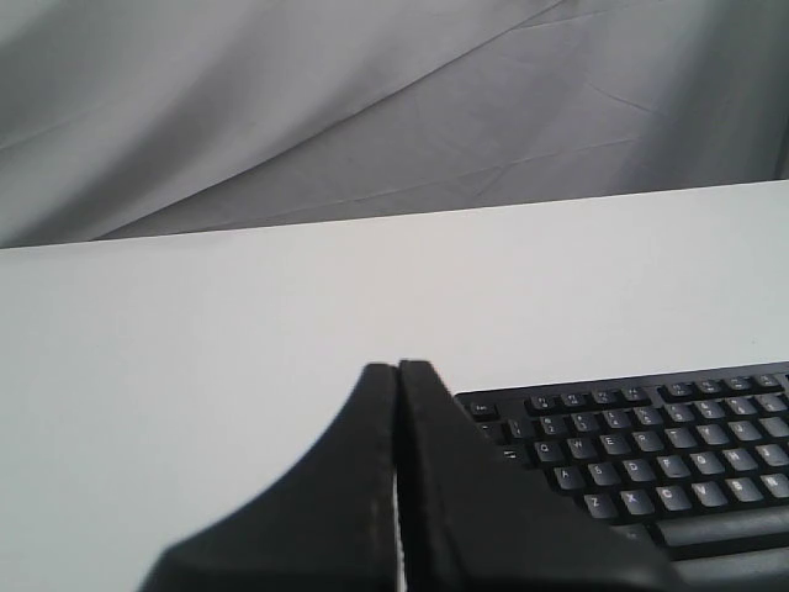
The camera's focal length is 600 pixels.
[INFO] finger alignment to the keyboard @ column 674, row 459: Right 0.151 m / down 0.141 m
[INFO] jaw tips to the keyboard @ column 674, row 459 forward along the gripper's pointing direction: 0.174 m
